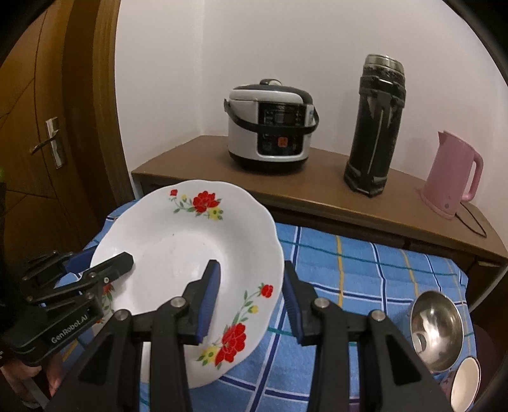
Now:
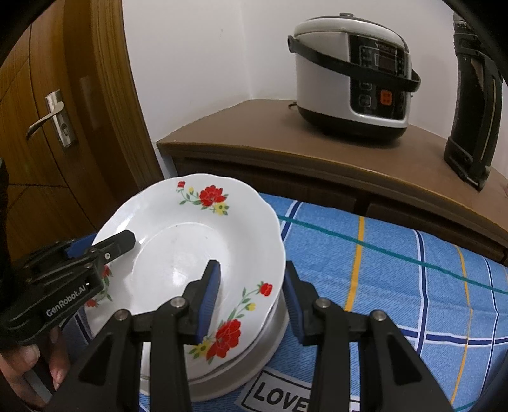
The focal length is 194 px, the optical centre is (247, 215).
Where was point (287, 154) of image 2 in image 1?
hidden
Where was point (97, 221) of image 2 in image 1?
[80, 230]
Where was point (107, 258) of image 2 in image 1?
moved
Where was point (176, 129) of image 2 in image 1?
[144, 161]
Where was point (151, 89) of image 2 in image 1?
[129, 131]
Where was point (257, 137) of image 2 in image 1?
[198, 172]
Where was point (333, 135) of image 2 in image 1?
[249, 169]
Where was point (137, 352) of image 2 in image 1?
on the gripper
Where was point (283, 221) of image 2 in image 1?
hidden
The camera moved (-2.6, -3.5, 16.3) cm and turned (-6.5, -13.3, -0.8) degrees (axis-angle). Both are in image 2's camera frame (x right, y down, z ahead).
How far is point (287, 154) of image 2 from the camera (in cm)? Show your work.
Match in image 1: hidden, so can't triangulate
Depth by eye ≈ 23.3 cm
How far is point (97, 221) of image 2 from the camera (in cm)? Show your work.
Match in image 1: (80, 230)
Lens distortion: too large to triangulate
Depth by eye ≈ 42.5 cm
